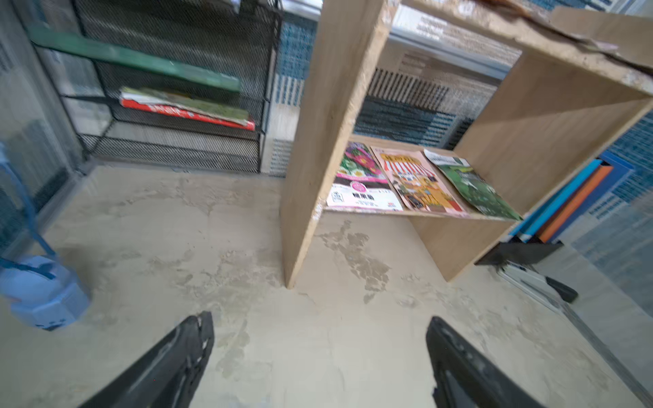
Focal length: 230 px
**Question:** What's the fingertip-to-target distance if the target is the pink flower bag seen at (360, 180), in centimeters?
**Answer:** 26.3

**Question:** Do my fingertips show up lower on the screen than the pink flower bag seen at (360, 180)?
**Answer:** yes

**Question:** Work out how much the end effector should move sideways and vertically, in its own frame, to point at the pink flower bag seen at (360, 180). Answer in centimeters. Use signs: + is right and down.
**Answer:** 6.6, 4.2

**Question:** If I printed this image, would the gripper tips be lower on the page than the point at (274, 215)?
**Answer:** yes

